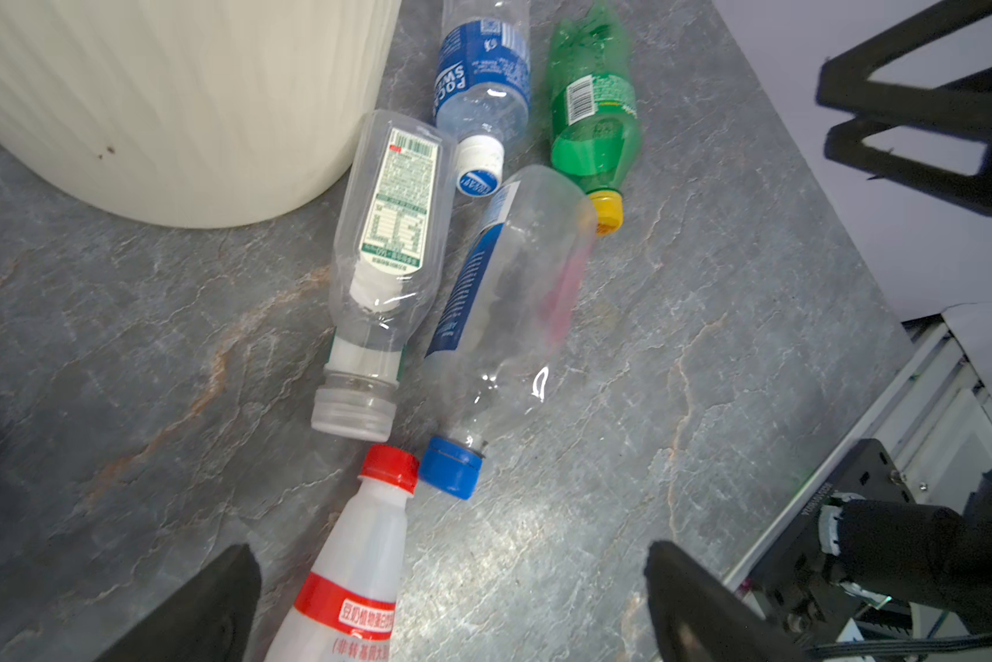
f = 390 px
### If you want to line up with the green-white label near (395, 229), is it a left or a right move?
Left.

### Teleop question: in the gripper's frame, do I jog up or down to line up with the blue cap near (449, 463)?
Down.

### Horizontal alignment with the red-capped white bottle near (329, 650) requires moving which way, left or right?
Left.

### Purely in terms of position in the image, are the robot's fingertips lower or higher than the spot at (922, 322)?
Lower.

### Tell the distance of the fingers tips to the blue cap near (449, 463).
Roughly 3.9 inches.

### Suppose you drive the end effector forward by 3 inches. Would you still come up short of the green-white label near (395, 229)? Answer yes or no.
Yes.

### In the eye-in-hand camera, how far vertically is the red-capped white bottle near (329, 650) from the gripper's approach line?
3.4 inches down.

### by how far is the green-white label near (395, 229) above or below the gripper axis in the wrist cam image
1.9 inches up.

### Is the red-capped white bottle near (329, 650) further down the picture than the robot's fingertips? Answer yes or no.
Yes.

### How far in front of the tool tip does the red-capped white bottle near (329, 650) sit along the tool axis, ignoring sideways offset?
Roughly 1.2 inches.

